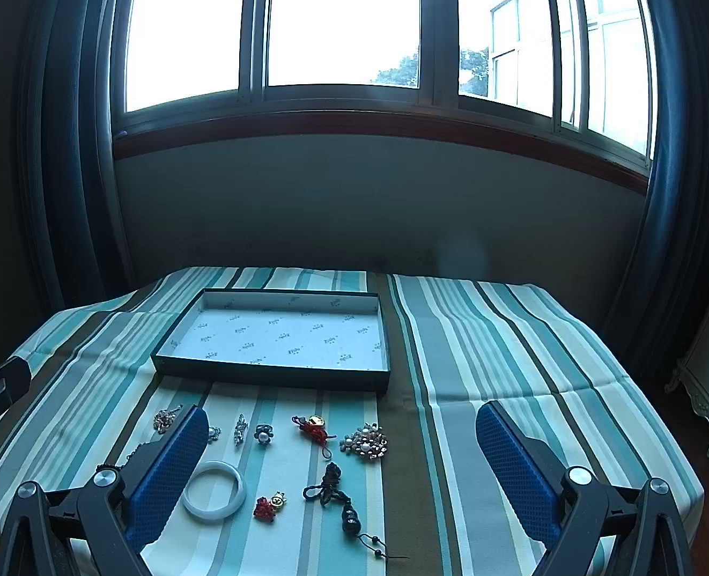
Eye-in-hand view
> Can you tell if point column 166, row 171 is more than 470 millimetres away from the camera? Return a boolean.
True
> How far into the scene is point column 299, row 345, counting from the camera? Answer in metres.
Close to 0.491 metres.
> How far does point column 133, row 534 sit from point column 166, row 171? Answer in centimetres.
I get 108.2 centimetres.
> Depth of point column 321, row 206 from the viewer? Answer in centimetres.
Approximately 94.9 centimetres.
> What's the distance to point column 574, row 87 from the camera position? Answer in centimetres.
Its depth is about 85.6 centimetres.
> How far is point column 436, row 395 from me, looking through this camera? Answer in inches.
It's roughly 15.8 inches from the lens.
